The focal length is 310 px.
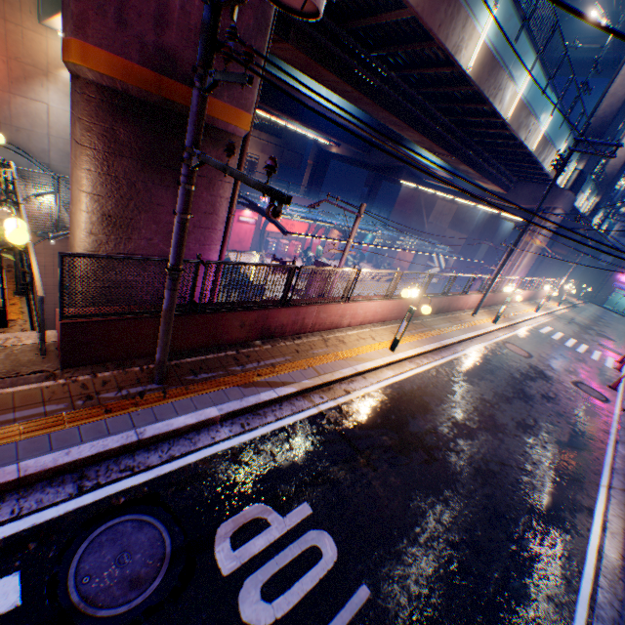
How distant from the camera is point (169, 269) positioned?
5.05 metres

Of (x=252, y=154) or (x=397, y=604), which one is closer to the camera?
(x=397, y=604)

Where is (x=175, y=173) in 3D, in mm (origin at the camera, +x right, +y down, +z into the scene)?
(-2900, -2941, 6605)

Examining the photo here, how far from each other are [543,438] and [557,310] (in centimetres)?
2756

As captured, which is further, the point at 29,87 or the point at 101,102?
the point at 29,87

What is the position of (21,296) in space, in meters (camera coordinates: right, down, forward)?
(-6.24, -0.35, 6.71)

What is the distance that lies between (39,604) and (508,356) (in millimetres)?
16307

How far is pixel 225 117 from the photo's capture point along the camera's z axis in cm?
661

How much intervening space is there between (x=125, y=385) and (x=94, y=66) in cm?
536

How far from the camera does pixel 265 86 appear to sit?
26.4 meters

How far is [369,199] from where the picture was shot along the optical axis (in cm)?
5650

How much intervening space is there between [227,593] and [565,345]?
23.4 metres

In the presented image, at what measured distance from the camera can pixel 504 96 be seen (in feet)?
45.9

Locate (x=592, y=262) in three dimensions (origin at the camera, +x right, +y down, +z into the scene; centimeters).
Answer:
(4482, -806, 5006)

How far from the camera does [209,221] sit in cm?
761

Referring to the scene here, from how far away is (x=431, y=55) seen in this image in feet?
38.7

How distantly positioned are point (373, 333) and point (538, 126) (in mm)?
16578

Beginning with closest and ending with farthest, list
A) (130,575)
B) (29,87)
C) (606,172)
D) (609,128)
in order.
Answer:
(130,575)
(29,87)
(609,128)
(606,172)

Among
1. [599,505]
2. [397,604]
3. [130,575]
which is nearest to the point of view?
[130,575]

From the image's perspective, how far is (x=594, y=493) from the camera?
25.0 feet

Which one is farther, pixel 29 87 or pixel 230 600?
pixel 29 87

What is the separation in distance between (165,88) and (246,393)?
6.01 metres

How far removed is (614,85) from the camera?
2302 centimetres
